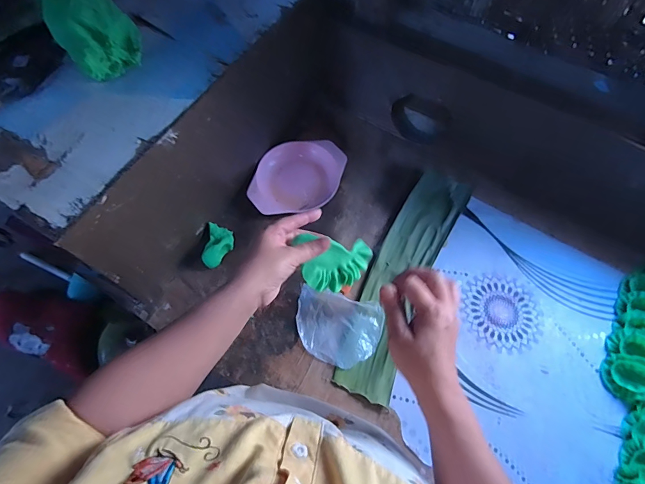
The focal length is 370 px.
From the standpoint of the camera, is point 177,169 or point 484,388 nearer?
point 177,169

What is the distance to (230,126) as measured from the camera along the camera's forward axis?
1.790ft

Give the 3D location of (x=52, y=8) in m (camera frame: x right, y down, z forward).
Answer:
(-0.313, -0.270, 0.430)

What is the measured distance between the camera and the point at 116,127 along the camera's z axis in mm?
439

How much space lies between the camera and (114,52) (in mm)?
448

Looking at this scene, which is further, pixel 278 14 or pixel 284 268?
pixel 278 14

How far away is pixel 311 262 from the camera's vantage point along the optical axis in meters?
0.43

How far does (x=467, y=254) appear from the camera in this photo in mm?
643

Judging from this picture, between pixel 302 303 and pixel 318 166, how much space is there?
25.1cm

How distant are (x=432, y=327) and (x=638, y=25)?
1.954 ft

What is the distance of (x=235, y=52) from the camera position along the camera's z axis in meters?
0.49

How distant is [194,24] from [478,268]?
57.4cm

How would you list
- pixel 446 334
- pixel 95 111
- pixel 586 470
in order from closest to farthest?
pixel 446 334, pixel 95 111, pixel 586 470

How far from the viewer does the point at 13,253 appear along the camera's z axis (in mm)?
1320

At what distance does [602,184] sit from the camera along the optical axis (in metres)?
0.63

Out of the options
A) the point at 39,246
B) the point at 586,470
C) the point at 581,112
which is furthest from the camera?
the point at 39,246

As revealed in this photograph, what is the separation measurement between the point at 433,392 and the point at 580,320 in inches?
16.35

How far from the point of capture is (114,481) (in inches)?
8.71

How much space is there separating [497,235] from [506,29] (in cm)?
37.1

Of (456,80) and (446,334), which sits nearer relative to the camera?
(446,334)

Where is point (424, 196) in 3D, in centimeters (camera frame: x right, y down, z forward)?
(18.7, -8.3, 68.0)

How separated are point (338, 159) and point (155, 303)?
0.40 m

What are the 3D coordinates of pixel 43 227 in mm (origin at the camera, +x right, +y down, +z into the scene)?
(-287, -15, 382)
